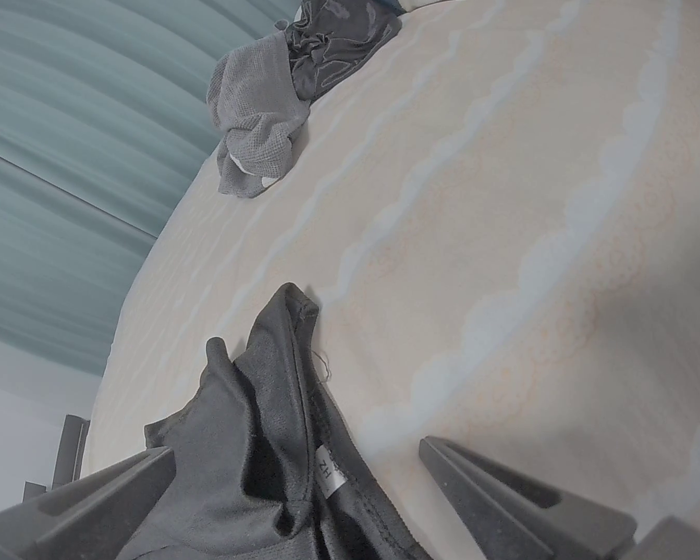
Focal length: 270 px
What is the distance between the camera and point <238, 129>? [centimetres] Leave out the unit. 27.3
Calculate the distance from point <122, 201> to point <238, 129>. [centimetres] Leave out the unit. 136.1
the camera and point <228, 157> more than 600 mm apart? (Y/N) N
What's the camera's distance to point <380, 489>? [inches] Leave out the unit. 3.3
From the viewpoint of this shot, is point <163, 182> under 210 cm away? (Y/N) Y
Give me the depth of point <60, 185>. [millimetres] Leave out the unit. 856
